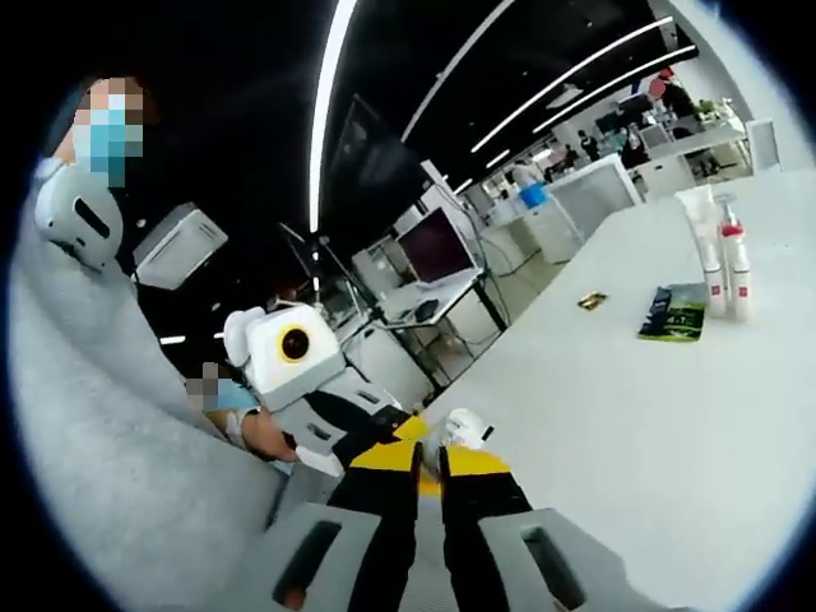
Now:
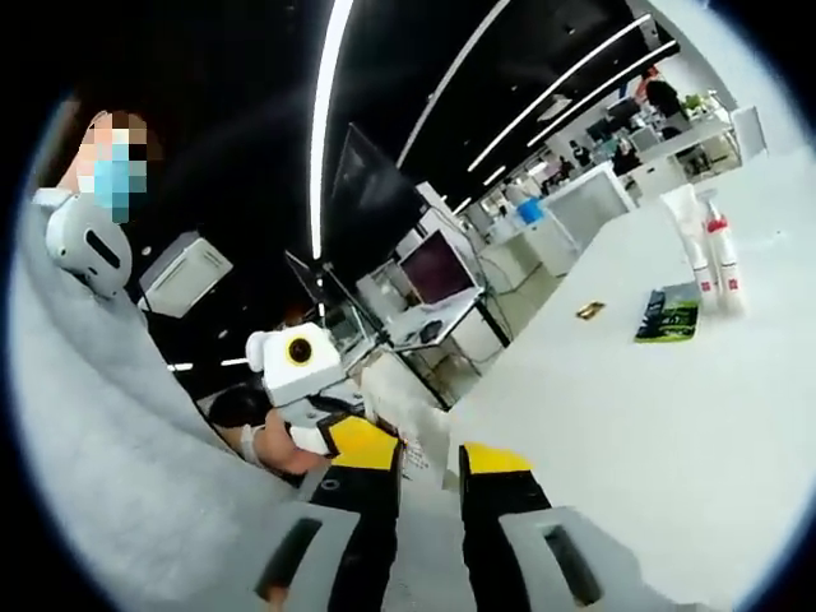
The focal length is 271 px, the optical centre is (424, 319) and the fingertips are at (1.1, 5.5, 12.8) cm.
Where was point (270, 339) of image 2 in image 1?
[260, 329]
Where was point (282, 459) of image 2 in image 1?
[266, 446]
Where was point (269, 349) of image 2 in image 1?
[259, 342]
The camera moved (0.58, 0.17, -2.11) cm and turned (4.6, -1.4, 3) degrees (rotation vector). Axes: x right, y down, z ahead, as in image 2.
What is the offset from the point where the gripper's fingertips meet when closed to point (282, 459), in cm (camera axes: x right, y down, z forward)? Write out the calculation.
In image 1: (266, 446)
Lens distortion: too large to triangulate
Estimated depth: about 23.6 cm
Right of the camera: about -15.5 cm
Down from the camera: about 15.3 cm
Offset = (right, down, depth) - fingertips = (-15.5, 15.3, 23.6) - (1.1, 5.5, 12.8) = (-16.6, 9.8, 10.8) cm
Is that point where the fingertips would close? no
